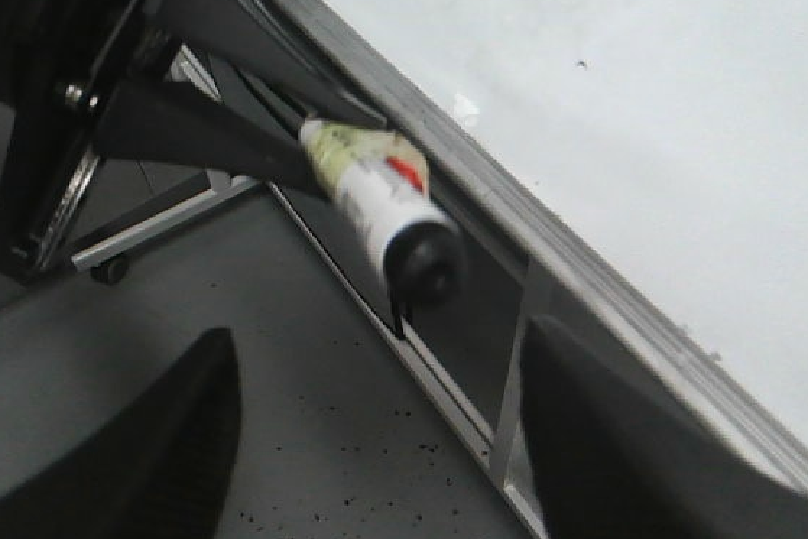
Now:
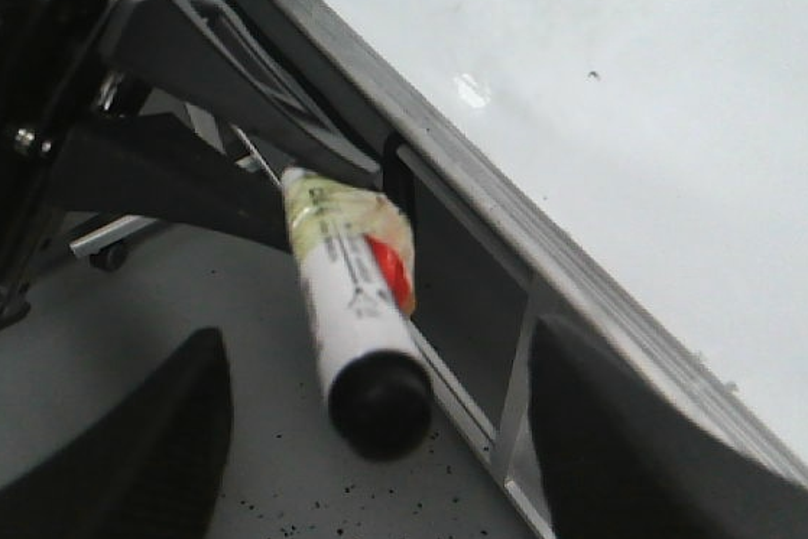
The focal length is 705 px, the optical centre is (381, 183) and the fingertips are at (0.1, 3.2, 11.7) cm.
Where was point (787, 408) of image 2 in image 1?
[767, 374]
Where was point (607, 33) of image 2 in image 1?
[594, 25]
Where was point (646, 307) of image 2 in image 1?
[633, 283]
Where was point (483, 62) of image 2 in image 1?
[477, 56]
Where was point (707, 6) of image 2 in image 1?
out of view
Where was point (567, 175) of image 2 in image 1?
[557, 161]
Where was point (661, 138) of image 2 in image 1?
[646, 122]
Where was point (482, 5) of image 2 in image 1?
[475, 0]
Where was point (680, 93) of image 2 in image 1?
[663, 79]
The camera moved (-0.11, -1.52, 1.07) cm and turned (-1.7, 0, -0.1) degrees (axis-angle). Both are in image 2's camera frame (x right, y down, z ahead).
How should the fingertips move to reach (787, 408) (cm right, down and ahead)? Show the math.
Match in image 1: (767, 374)
Lens distortion: small
Without the rotation = (767, 374) rotated by (1.7, 0, 0.1) degrees = (764, 352)
Parallax in y = 352 - 408 = -56 px
Pixels from centre = 352 - 183 = 169 px
Depth = (focal length · move down - pixels from centre · move ahead) / parallax = (705 · (-1.52) - 169 · 1.07) / (-56) = (-1071.6 - 180.83) / (-56) = -1252.43 / (-56) = 22.4 cm
Right of the camera ≈ 12.8 cm
Down from the camera ≈ 7.0 cm
Offset = (right, down, depth) - fingertips = (12.8, 7.0, 22.4) - (0.1, 3.2, 11.7) = (12.7, 3.8, 10.7) cm
Between the fingers? no
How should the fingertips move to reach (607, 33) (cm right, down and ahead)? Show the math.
Match in image 1: (594, 25)
Lens distortion: small
Without the rotation = (594, 25) rotated by (1.7, 0, 0.1) degrees = (596, 3)
Parallax in y = 3 - 33 = -30 px
Pixels from centre = 3 - 183 = -180 px
Depth = (focal length · move down - pixels from centre · move ahead) / parallax = (705 · (-1.52) - (-180) · 1.07) / (-30) = (-1071.6 - (-192.6)) / (-30) = -879 / (-30) = 29.3 cm
Right of the camera = (x - centre x) · depth / focal length = (607 - 381) · 29.3 / 705 = 9.4 cm
Down from the camera = (y - centre y) · depth / focal length = (33 - 183) · 29.3 / 705 = -6.2 cm
Offset = (right, down, depth) - fingertips = (9.4, -6.2, 29.3) - (0.1, 3.2, 11.7) = (9.3, -9.4, 17.6) cm
Between the fingers? no
